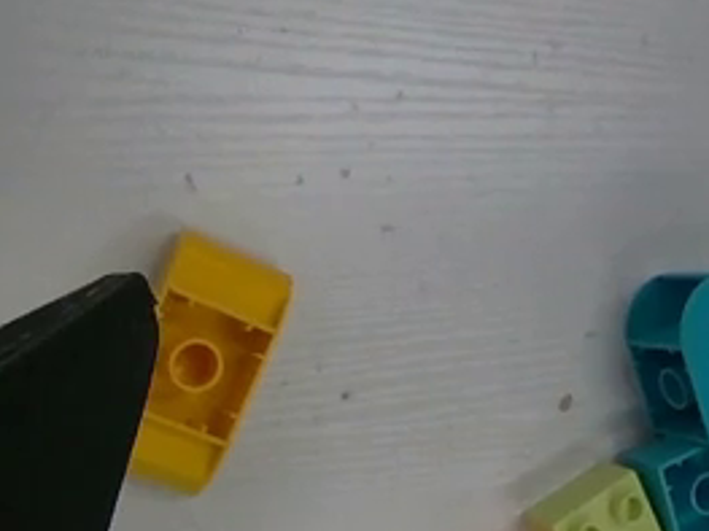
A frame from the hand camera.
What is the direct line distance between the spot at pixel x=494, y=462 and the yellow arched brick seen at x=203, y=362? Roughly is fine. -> about 10 centimeters
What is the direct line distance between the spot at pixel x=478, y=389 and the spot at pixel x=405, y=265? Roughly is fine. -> about 4 centimeters
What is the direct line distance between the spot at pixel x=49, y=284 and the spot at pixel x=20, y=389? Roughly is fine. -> about 17 centimeters
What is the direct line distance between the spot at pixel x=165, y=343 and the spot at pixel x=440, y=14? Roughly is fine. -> about 13 centimeters
